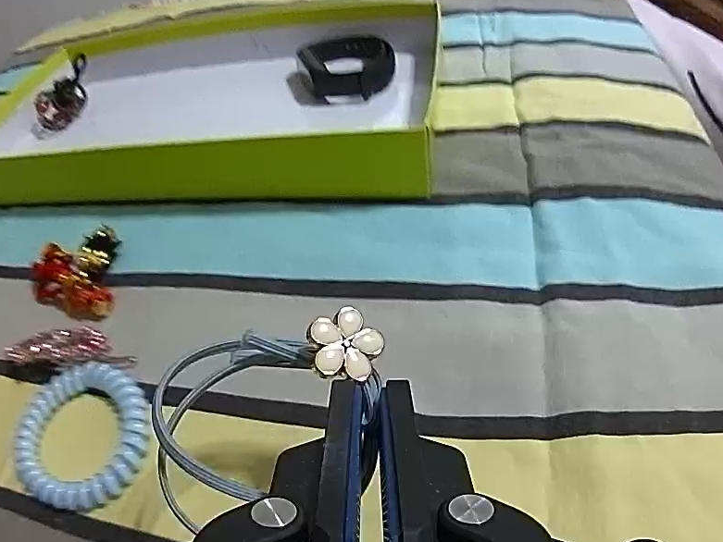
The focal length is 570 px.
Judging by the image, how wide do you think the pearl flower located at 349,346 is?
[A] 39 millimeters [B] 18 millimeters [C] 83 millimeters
[B] 18 millimeters
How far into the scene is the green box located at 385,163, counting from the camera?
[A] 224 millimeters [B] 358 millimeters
[A] 224 millimeters
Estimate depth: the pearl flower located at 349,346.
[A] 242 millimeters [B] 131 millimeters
[B] 131 millimeters
